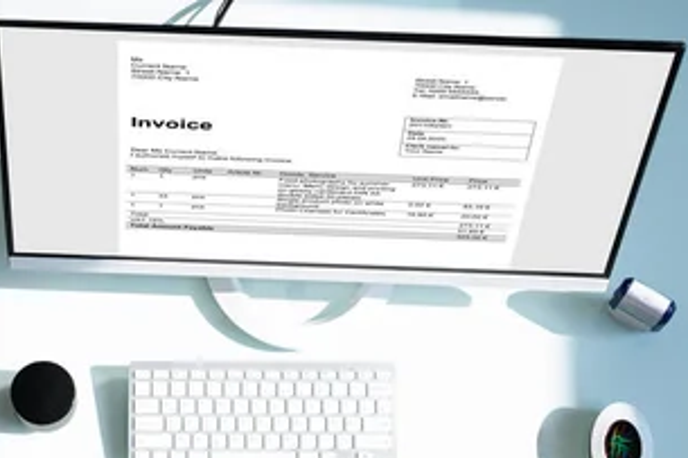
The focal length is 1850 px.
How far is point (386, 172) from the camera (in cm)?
175.5
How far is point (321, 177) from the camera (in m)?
1.76
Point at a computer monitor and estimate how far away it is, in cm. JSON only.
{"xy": [323, 150], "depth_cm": 174.0}
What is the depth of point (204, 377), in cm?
190.4
